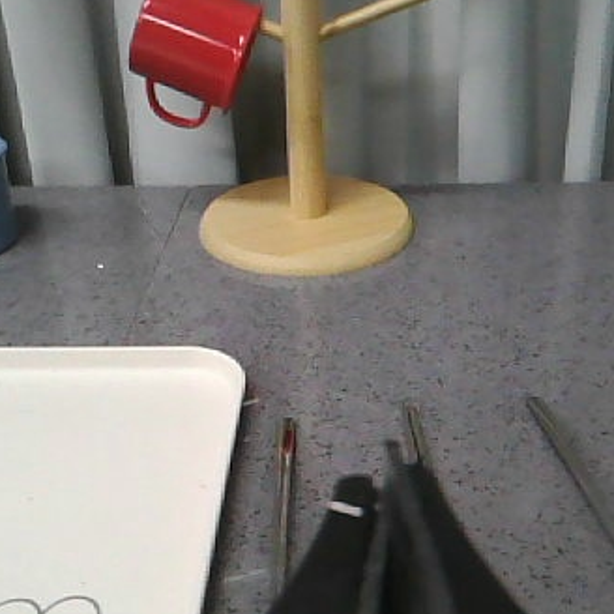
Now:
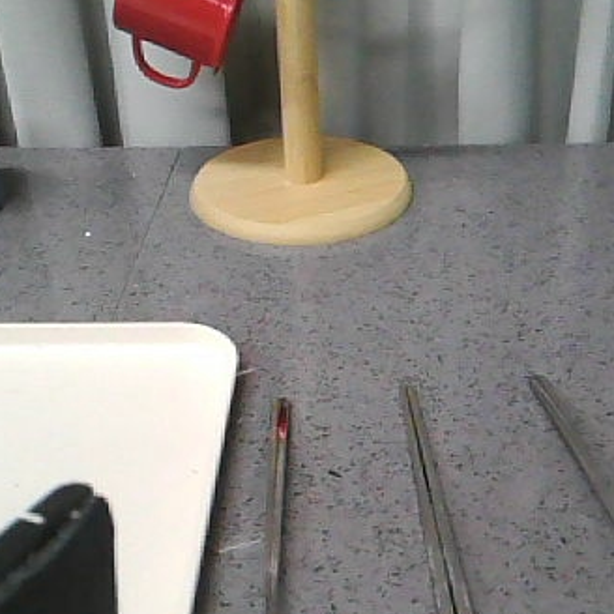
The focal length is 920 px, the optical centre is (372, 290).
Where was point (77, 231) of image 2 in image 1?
[90, 263]
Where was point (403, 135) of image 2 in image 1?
[404, 172]
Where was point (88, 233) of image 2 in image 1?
[101, 265]
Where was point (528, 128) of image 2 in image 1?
[526, 164]
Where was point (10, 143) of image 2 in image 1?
[25, 182]
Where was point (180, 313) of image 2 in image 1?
[189, 339]
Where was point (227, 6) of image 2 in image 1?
[237, 51]
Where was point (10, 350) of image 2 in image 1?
[25, 374]
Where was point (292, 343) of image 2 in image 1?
[298, 367]
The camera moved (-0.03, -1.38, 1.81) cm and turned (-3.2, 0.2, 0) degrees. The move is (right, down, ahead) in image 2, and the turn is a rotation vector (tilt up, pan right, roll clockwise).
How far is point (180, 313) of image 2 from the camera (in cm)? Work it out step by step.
In image 1: (189, 339)
Lens distortion: small
With the camera's turn undone = (189, 339) rotated by (3.2, -0.2, 0) degrees = (186, 288)
Disparity in y = 288 − 313 = -25 px
Pixels from centre = 288 − 290 = -2 px
Depth = (focal length × move down − pixels from centre × move ahead) / disparity = (920 × (-1.38) − (-2) × 1.81) / (-25) = (-1269.6 − (-3.62)) / (-25) = -1265.98 / (-25) = 50.6 cm
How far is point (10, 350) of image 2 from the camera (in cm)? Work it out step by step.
In image 1: (25, 374)
Lens distortion: small
With the camera's turn undone = (25, 374) rotated by (3.2, -0.2, 0) degrees = (23, 322)
Disparity in y = 322 − 350 = -28 px
Pixels from centre = 322 − 290 = 32 px
Depth = (focal length × move down − pixels from centre × move ahead) / disparity = (920 × (-1.38) − 32 × 1.81) / (-28) = (-1269.6 − 57.92) / (-28) = -1327.52 / (-28) = 47.4 cm
